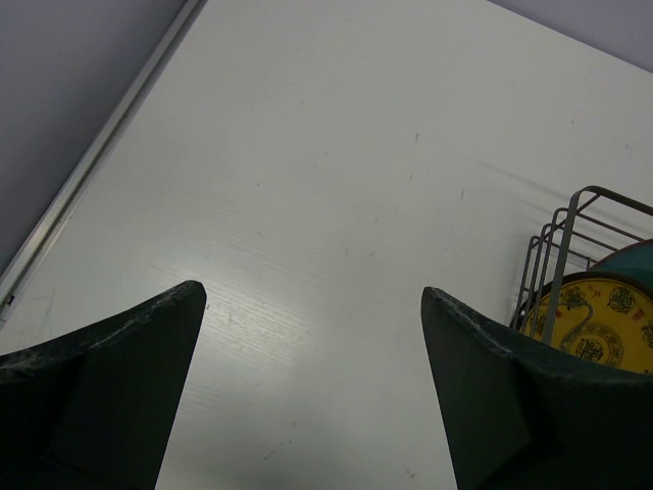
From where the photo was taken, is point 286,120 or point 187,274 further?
point 286,120

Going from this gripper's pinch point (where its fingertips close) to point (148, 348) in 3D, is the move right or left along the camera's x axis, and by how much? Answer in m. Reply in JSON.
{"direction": "left", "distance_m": 0.041}

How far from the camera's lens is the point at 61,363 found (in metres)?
0.073

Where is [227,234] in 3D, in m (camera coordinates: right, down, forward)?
(-0.100, -0.015, 0.402)

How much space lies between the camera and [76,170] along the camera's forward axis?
400 mm

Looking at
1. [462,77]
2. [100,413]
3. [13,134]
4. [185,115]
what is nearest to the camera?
[100,413]

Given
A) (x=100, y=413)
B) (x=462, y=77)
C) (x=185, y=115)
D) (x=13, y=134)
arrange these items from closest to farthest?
1. (x=100, y=413)
2. (x=13, y=134)
3. (x=185, y=115)
4. (x=462, y=77)

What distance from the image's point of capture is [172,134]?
423 mm

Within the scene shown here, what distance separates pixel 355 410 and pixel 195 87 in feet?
1.246

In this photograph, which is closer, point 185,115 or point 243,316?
point 243,316

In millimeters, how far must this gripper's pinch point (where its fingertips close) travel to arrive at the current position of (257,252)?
261

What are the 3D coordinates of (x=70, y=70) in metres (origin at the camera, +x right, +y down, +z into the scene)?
(-0.242, -0.169, 0.376)

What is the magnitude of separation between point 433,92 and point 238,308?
0.350 m

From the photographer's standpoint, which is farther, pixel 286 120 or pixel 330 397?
pixel 286 120

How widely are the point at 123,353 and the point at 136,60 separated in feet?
1.504

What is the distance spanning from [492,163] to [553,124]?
0.116 metres

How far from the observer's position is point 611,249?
1.536ft

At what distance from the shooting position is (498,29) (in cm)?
54.5

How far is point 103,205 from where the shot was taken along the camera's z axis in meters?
0.390

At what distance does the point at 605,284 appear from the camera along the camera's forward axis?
366mm

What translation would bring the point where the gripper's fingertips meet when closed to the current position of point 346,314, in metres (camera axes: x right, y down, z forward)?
(0.026, 0.049, 0.250)

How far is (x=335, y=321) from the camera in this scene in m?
0.396

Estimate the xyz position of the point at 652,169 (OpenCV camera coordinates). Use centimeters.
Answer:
(42.8, -10.4, 52.0)

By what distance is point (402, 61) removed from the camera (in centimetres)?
50.0

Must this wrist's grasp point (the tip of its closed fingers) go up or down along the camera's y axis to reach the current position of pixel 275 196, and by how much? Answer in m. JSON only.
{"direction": "up", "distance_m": 0.072}

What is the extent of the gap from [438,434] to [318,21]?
0.489m

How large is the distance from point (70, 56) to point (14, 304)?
233 millimetres
